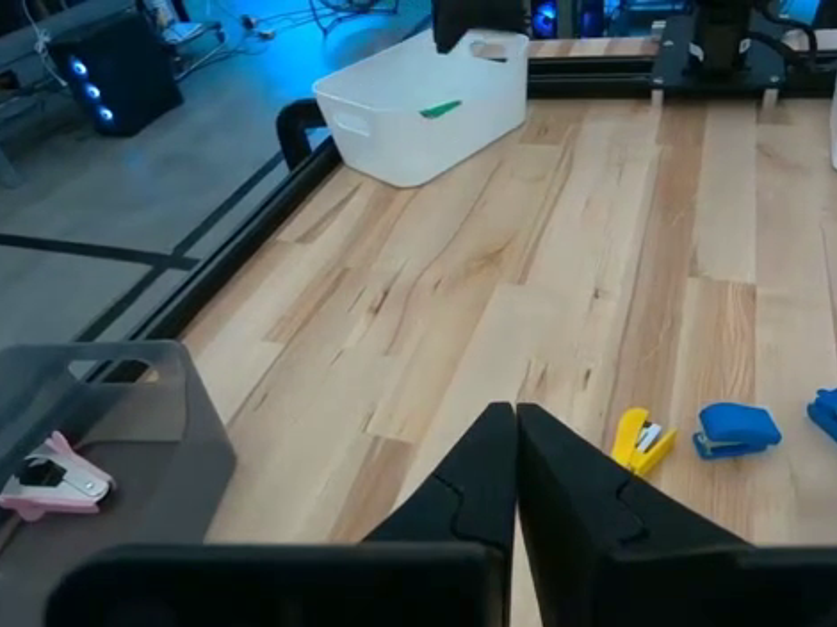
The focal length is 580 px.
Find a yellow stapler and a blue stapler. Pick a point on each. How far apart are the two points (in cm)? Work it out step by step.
Yellow stapler: pixel (643, 444), depth ~ 29.8 cm
Blue stapler: pixel (738, 433), depth ~ 28.7 cm
Difference in the image plane ~ 4.5 cm
Depth difference = 29.8 - 28.7 = 1.1 cm
Total distance = sqrt(difference in the image plane**2 + depth difference**2) = sqrt(4.5**2 + 1.1**2) = 4.6 cm
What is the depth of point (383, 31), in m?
3.769
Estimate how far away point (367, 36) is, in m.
3.724
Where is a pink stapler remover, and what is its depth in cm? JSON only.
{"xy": [57, 483], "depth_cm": 32.7}
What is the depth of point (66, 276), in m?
2.140
